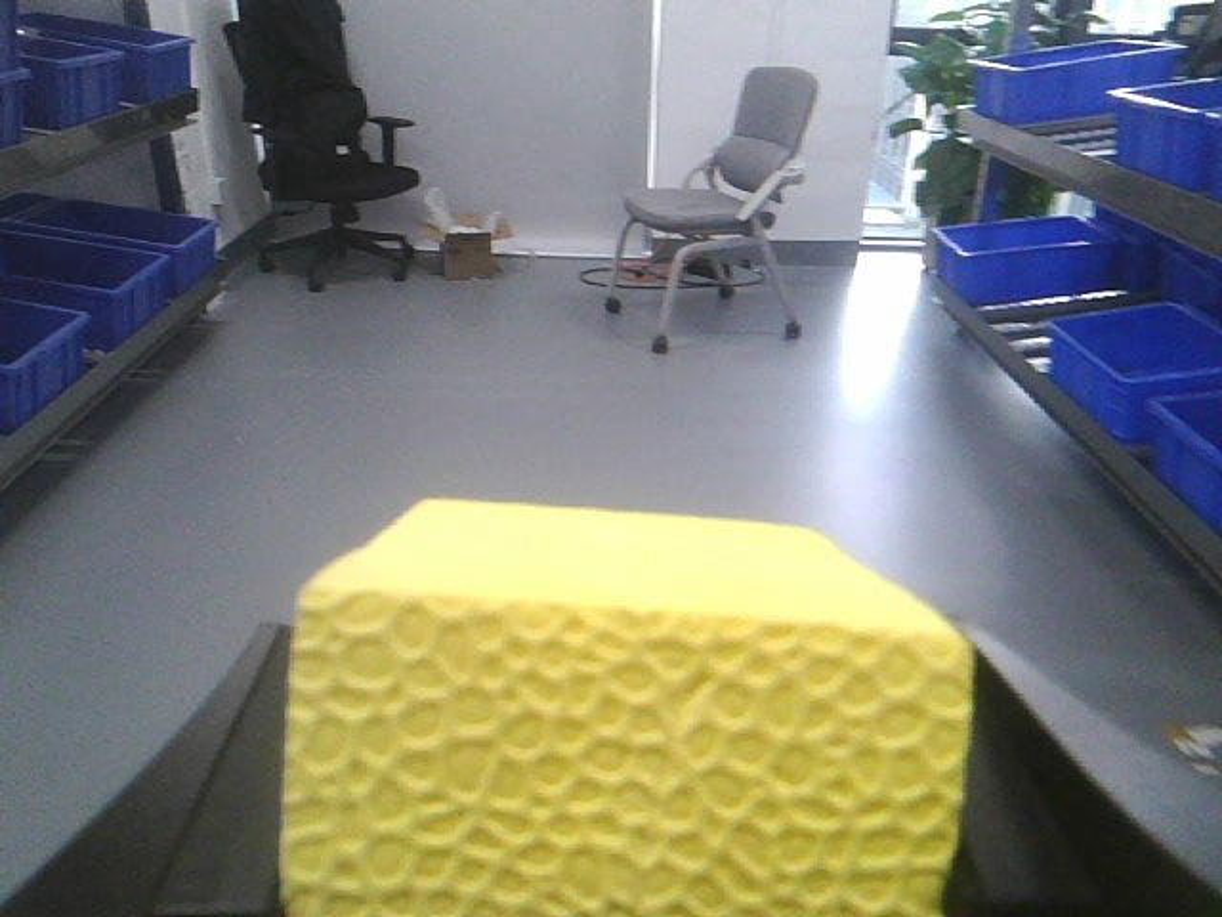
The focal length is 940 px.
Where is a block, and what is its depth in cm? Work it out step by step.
Location: (562, 711)
Opposite edges: (289, 708), (970, 708)
Span in the image = 970 - 289 = 681 px
Real span ≈ 5.6 cm
Depth = focal length * real span / span in the image = 940 * 5.6 / 681 = 7.7 cm
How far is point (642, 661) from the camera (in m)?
0.075
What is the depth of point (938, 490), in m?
2.344
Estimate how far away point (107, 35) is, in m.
2.715
